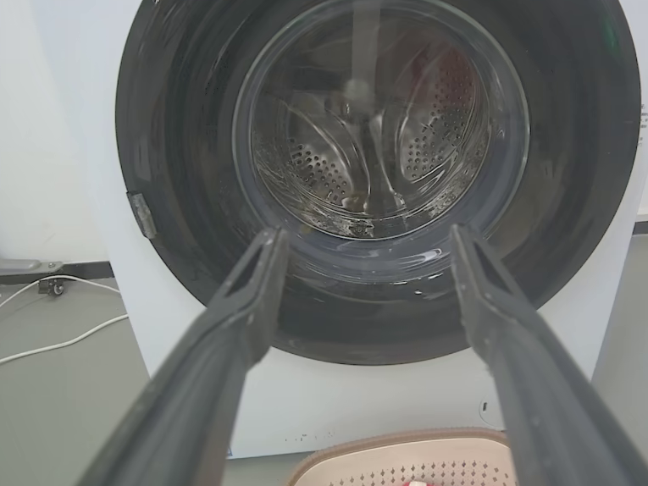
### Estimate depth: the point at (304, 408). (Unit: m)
0.603

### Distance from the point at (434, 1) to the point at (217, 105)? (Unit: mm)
222

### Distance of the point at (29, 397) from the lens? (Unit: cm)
87.9

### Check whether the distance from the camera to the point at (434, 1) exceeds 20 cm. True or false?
true

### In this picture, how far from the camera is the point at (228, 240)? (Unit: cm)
45.9

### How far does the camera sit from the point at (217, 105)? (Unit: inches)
15.9

